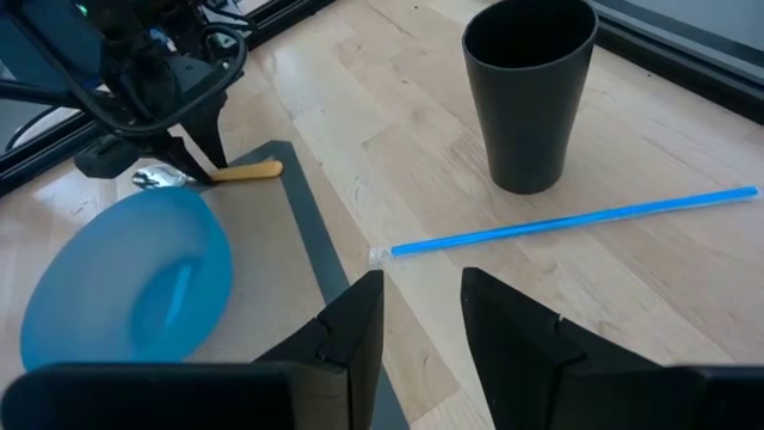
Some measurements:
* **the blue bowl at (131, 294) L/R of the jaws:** Left
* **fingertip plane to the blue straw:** 157 mm
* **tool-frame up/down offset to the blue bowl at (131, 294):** Down: 143 mm
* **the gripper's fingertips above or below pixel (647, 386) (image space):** Above
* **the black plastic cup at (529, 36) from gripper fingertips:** 229 mm
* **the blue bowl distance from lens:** 369 mm
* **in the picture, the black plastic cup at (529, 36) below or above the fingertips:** Above
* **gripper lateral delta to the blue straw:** Right: 231 mm
